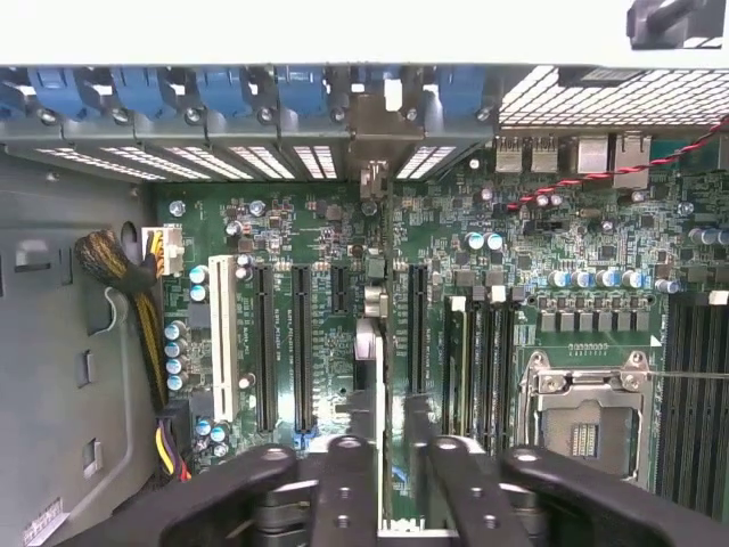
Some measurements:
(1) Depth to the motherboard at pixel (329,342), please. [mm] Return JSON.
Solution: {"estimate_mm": 242}
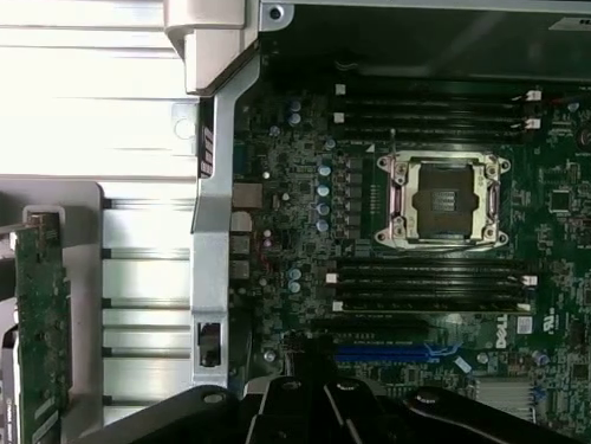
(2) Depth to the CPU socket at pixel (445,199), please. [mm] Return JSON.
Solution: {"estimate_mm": 354}
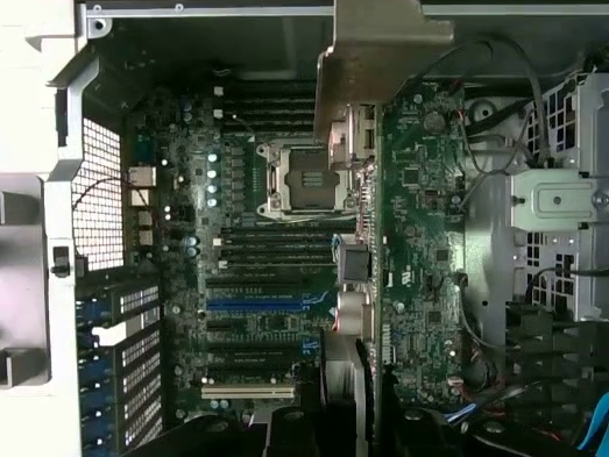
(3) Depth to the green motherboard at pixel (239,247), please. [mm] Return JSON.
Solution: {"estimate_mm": 428}
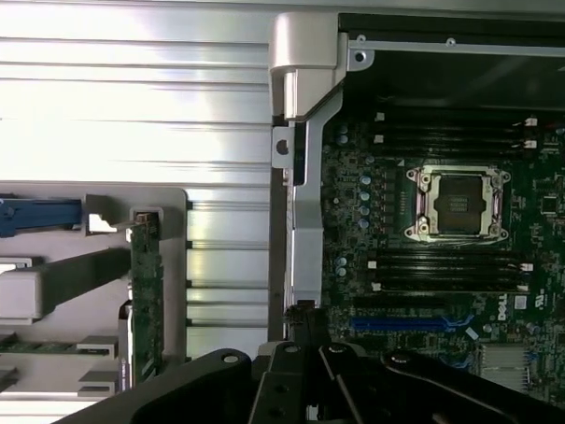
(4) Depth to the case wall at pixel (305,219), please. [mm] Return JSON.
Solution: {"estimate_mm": 207}
